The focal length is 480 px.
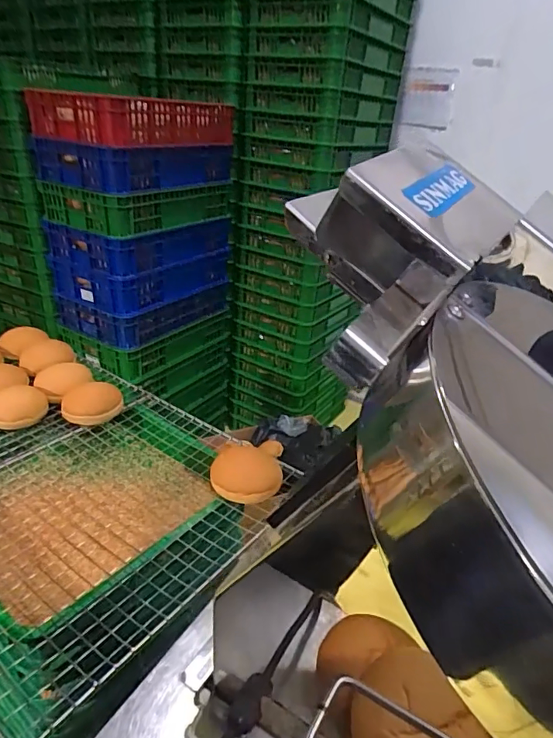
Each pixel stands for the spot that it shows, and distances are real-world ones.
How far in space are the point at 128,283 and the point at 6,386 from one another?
27.49 inches

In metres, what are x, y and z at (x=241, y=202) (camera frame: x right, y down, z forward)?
(-0.139, -0.660, 1.918)

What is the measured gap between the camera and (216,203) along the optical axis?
6.155 ft

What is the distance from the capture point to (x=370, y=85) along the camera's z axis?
169.6 cm

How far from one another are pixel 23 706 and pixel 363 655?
1.162 feet

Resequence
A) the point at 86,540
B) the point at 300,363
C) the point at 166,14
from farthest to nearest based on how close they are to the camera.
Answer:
the point at 300,363, the point at 166,14, the point at 86,540

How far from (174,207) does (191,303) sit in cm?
39.6

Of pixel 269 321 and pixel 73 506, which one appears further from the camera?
pixel 269 321

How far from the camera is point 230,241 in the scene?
6.573 ft

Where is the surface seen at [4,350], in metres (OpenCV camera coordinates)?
(-0.627, -0.043, 1.117)

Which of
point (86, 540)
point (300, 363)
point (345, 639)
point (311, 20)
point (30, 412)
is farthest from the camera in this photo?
point (300, 363)

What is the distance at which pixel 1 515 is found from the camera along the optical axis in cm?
78.7

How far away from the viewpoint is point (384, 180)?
301mm

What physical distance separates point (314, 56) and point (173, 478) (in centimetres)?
143.2

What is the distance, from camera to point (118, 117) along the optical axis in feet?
4.439

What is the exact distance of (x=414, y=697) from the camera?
37.9 cm

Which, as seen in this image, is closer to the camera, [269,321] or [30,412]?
[30,412]

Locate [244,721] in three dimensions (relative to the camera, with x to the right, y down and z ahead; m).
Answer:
(-0.027, 0.293, 0.399)

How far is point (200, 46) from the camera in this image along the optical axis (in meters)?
1.742

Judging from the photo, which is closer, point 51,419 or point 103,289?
point 51,419

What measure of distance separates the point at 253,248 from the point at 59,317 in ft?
2.644

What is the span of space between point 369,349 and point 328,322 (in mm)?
1794

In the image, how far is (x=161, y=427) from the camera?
3.214ft
